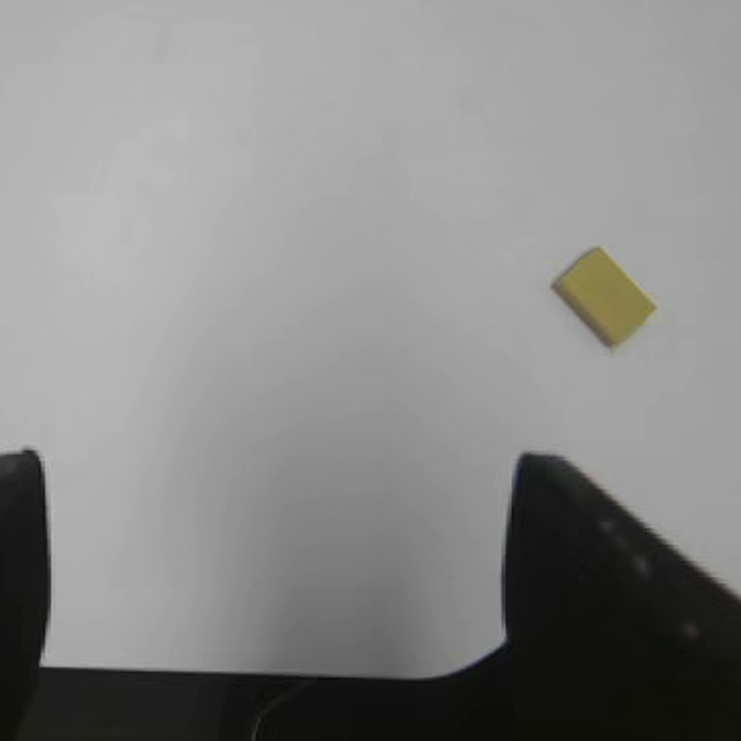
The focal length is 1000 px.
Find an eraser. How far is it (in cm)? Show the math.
Position in the image: (594, 283)
Endpoints: (573, 264), (635, 330)
Size in pixels = √((635 − 573)² + (330 − 264)²) = 91 px
Physical size ≈ 3.3 cm
Distance = focal length × physical size ÷ size in pixels = 1000 × 3.3 ÷ 91 = 36.3 cm
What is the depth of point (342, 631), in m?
0.364
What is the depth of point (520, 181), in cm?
40.0
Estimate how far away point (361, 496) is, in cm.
37.4
